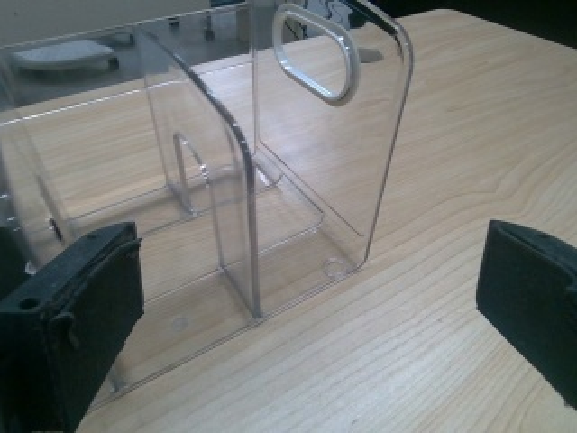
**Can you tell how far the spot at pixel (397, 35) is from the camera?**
It's roughly 16.6 centimetres from the lens.

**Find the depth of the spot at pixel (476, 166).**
Maybe 34.0 centimetres.

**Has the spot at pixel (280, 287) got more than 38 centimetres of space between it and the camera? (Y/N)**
N

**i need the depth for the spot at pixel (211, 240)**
About 27.1 centimetres.

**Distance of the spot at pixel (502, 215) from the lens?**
Its depth is about 29.7 centimetres.

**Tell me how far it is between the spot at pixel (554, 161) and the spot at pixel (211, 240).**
Roughly 30.1 centimetres in a straight line.

